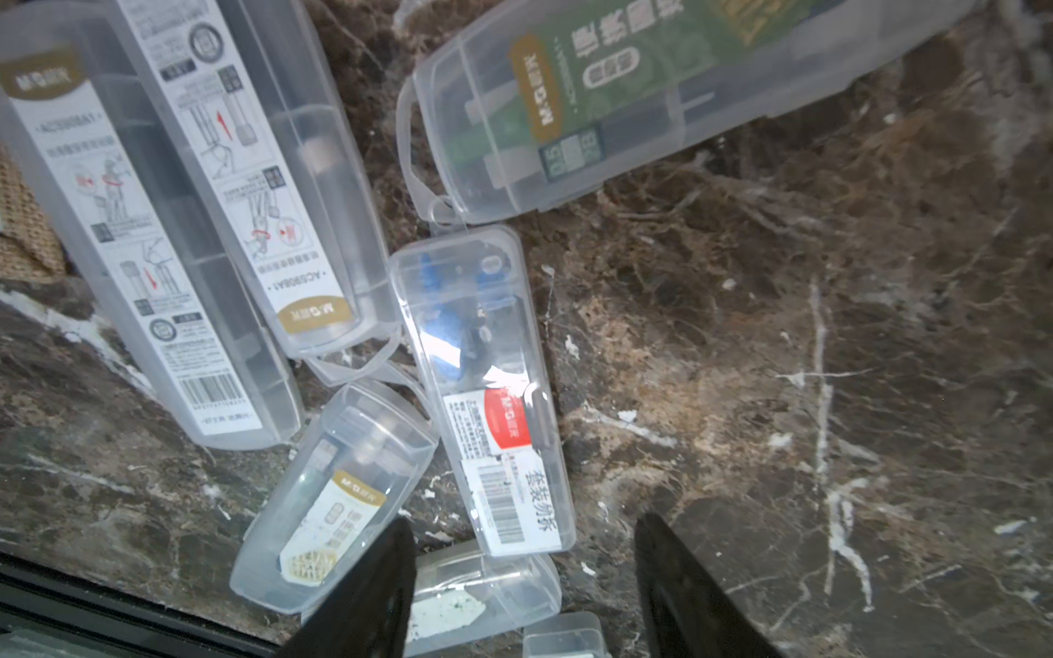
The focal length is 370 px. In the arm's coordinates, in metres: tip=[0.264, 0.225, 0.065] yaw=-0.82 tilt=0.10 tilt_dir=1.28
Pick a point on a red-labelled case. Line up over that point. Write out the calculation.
Red-labelled case: pixel (489, 409)
Where the gripper would land: (532, 436)
Gap right in the image ≈ -0.015 m
Gap up in the image ≈ 0.010 m
Image right, in the arm's axes = (cos(yaw), sin(yaw)) = (cos(-0.82), sin(-0.82)) = (0.682, -0.731)
Image up, in the arm's axes = (-sin(yaw), cos(yaw)) = (0.731, 0.682)
Move = gap right × image right + gap up × image up = -0.015 × (0.682, -0.731) + 0.010 × (0.731, 0.682) = (-0.003, 0.018) m
Goal = tip + move = (0.264, 0.225) + (-0.003, 0.018) = (0.261, 0.243) m
Distance to move = √((-0.003)² + 0.018²) = 0.018 m
Lined up already (within 0.02 m)? 0.018 < 0.02, so yes
